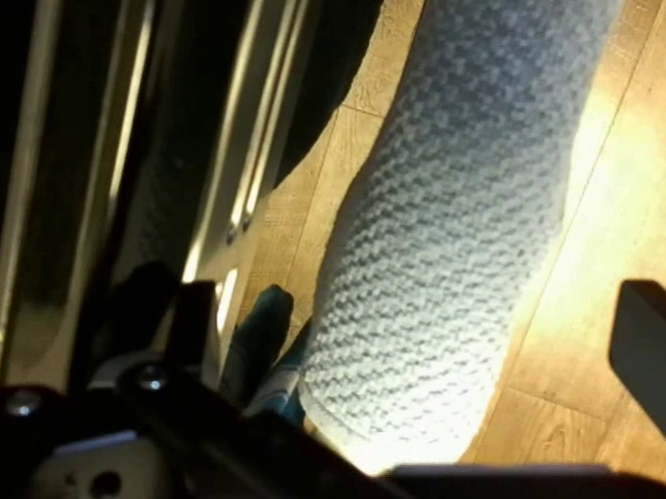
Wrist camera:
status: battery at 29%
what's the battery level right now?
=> it's at 29%
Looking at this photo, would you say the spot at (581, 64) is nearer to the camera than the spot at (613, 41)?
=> Yes.
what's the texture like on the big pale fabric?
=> it has a bumpy, woven-looking texture with rows of little raised bits.
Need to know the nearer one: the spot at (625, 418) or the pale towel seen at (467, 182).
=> The pale towel seen at (467, 182).
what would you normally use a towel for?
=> drying things off
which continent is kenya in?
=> kenya is in africa.
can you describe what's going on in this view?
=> a pale textured cloth hangs down the middle, brightly lit near its lower end, with a wood-look floor behind it. on the left there's a dark, shiny surface with metallic strips, and dark gripper parts show along the bottom and right edge.
